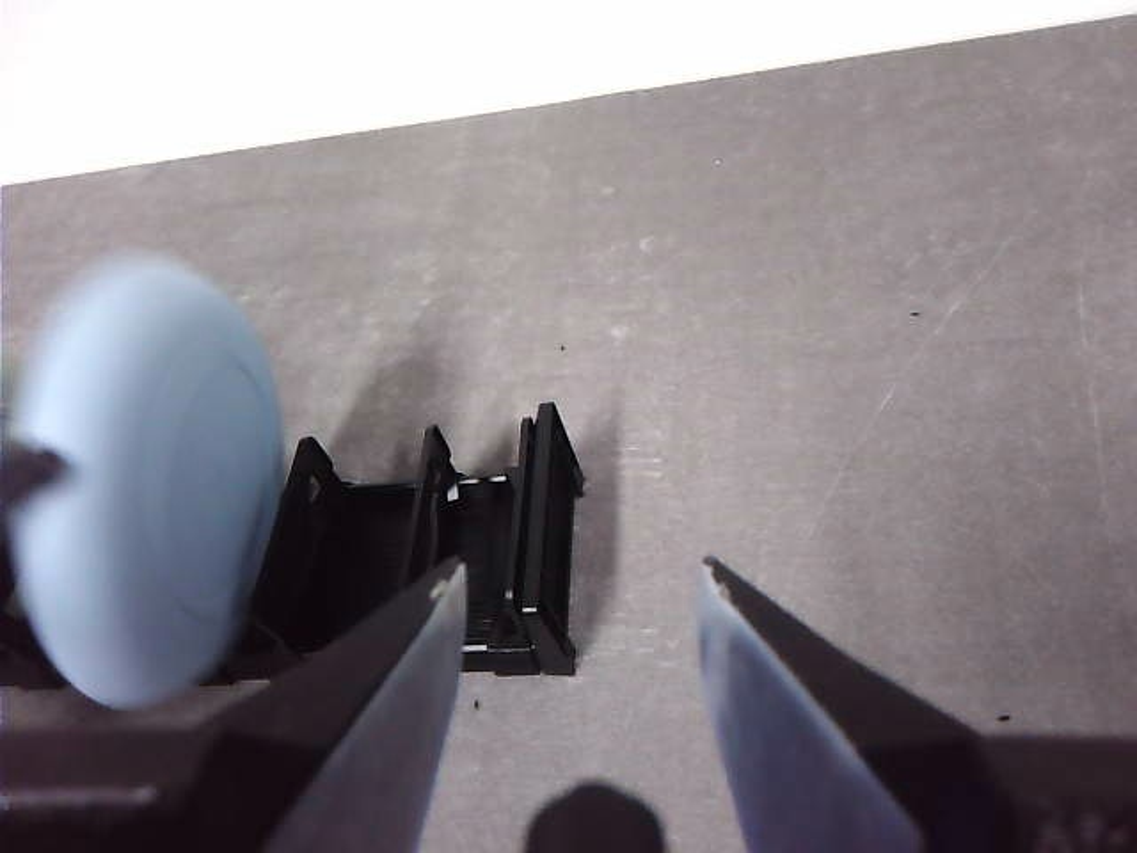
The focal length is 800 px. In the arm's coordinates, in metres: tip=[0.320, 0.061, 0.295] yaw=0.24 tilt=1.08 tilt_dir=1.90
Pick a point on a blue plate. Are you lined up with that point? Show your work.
Blue plate: at (151, 470)
Where the gripper would land if lowered straight down: below the picture
Error right in the picture ≈ -0.182 m
Error up in the picture ≈ 0.118 m
Picture right, in the arm's axes = (cos(yaw), sin(yaw)) = (cos(0.24), sin(0.24)) = (0.971, 0.238)
Picture up, in the arm's axes = (-sin(yaw), cos(yaw)) = (-0.238, 0.971)
Move = error right × picture right + error up × picture up = -0.182 × (0.971, 0.238) + 0.118 × (-0.238, 0.971) = (-0.205, 0.071) m
Goal = tip + move = (0.320, 0.061) + (-0.205, 0.071) = (0.115, 0.132) m
Distance to move = √((-0.205)² + 0.071²) = 0.217 m
Lined up (within 0.02 m)? 0.217 ≥ 0.02, so no
